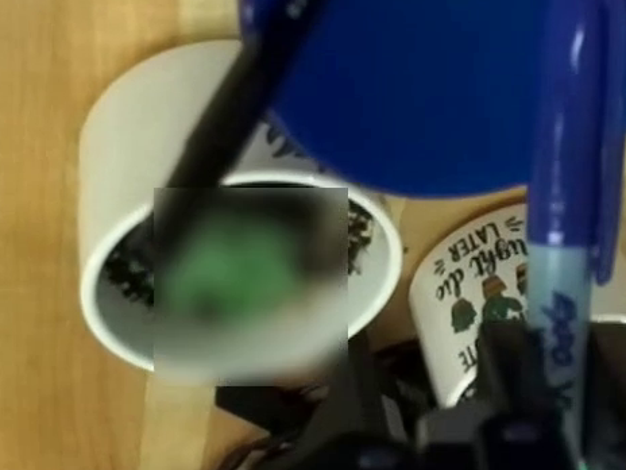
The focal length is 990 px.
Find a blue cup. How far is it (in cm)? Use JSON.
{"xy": [402, 106], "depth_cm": 17.1}
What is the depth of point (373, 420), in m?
0.32
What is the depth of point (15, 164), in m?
0.27
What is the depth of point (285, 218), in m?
0.25
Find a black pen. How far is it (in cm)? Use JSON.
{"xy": [240, 101], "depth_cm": 12.9}
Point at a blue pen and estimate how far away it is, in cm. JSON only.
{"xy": [582, 133], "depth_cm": 14.6}
